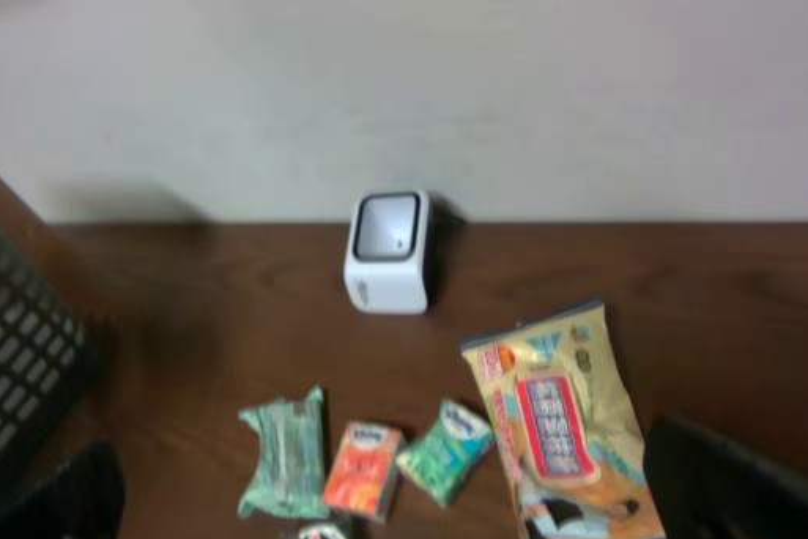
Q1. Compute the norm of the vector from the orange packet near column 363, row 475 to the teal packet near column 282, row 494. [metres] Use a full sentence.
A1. distance from the orange packet near column 363, row 475 to the teal packet near column 282, row 494 is roughly 0.072 m

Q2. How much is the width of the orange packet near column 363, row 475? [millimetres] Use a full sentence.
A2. Side to side, the width of the orange packet near column 363, row 475 is about 55 mm.

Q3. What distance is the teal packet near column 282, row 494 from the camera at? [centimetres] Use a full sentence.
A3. The range from the camera to the teal packet near column 282, row 494 is 43.4 cm.

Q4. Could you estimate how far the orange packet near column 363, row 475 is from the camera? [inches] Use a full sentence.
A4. Measured from the camera, the orange packet near column 363, row 475 is 16.7 in away.

